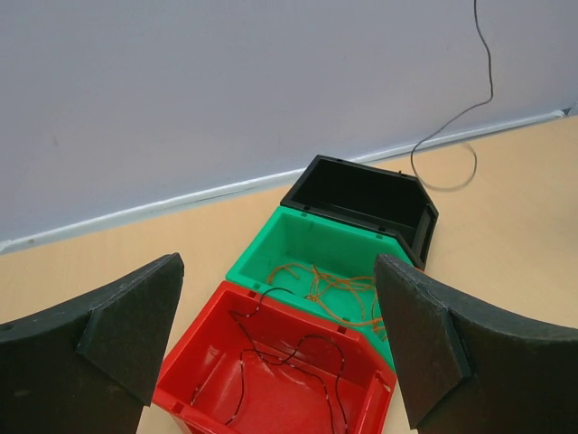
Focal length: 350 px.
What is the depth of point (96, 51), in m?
0.39
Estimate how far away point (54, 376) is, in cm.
7.0
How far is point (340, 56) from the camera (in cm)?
50.9
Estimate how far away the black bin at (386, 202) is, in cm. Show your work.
Real size ≈ 17.8 cm
Edges: (304, 171), (433, 229)
Size in the image = sqrt((433 - 304)^2 + (229 - 171)^2) = 141 px
Depth = focal length * real size / size in the image = 350 * 17.8 / 141 = 44.2 cm
